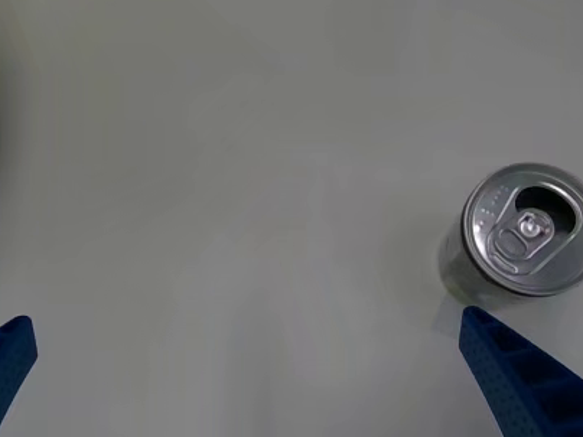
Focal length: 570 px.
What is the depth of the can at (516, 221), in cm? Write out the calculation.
Real size ~ 5.1 cm
Edge pixels: (505, 167), (531, 296)
Size in pixels = sqrt((531 - 505)**2 + (296 - 167)**2) = 132 px
Distance = focal length * real size / size in pixels = 570 * 5.1 / 132 = 22.0 cm
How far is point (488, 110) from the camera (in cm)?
33.9
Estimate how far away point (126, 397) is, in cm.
33.2
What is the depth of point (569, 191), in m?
0.22
